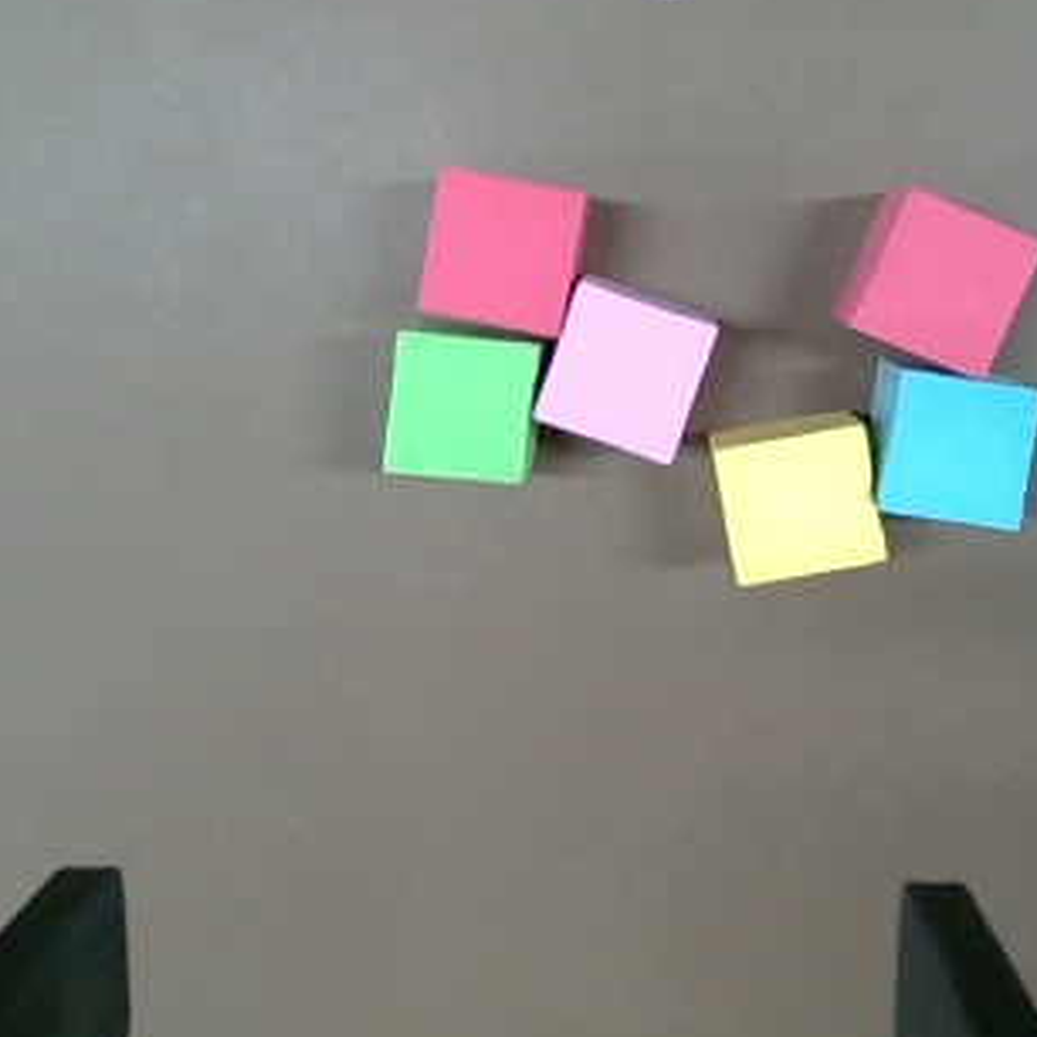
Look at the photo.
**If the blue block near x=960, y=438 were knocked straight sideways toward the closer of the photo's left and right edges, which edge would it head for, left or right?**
right

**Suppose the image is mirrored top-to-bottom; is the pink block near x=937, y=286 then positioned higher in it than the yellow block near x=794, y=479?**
no

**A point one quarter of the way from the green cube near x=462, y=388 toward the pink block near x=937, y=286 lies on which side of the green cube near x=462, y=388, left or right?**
right

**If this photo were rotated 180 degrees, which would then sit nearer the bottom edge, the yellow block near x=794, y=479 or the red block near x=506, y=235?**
the red block

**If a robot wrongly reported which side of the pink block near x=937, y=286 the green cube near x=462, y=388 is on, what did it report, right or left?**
right

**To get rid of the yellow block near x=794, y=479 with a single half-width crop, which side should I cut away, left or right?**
right

